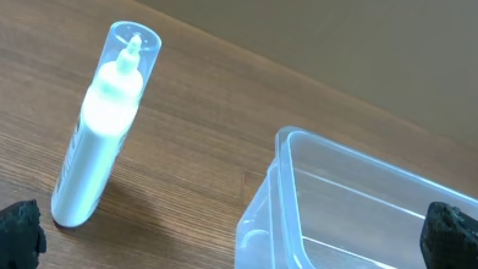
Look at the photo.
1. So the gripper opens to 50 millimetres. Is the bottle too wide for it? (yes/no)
No
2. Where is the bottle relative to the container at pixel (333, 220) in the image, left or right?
left
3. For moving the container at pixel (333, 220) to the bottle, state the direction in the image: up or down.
up
